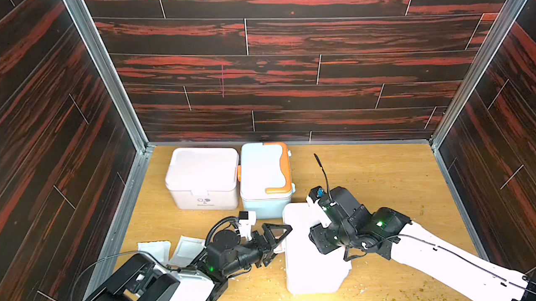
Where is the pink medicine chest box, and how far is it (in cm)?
(197, 179), 93.1 cm
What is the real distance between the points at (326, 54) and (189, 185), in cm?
58.2
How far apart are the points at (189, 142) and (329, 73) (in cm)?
62.5
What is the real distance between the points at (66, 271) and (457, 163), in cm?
130.1
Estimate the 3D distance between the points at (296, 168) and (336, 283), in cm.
46.3
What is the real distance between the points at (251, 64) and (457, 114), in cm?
76.7
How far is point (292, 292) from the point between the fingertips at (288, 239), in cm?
15.6
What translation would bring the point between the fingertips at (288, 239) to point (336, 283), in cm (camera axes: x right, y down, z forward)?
12.7, 11.4, -1.4
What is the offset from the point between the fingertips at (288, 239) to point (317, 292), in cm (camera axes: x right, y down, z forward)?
8.4, 15.4, 2.9
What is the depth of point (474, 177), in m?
1.027
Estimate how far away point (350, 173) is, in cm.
113.2
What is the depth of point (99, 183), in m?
0.977
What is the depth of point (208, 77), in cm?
100.4
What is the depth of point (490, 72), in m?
0.950
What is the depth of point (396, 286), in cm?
87.1
